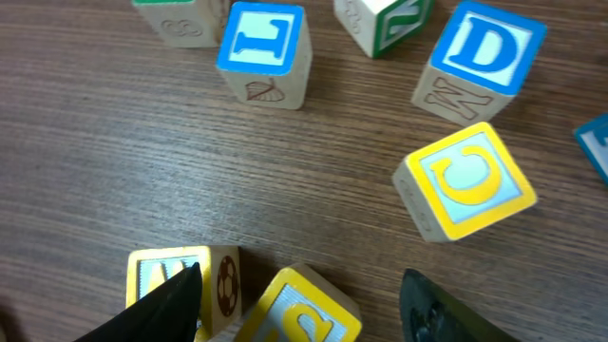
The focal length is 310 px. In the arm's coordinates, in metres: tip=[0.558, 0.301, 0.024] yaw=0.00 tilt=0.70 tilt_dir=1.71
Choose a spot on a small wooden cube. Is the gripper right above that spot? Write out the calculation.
Small wooden cube: at (302, 309)
Spot straight below the gripper: (300, 283)
Gap right in the picture ≈ 0.000 m
Gap up in the picture ≈ -0.008 m
Picture right, in the arm's axes = (cos(yaw), sin(yaw)) = (cos(0.00), sin(0.00)) = (1.000, 0.000)
Picture up, in the arm's axes = (-sin(yaw), cos(yaw)) = (0.000, 1.000)
Move = gap right * picture right + gap up * picture up = 0.000 * (1.000, 0.000) + (-0.008) * (0.000, 1.000) = (0.000, -0.008) m
New position = tip + move = (0.558, 0.301) + (0.000, -0.008) = (0.558, 0.293) m
Distance to move = sqrt(0.000^2 + (-0.008)^2) = 0.008 m
Lined up (within 0.02 m)? 0.008 < 0.02, so yes
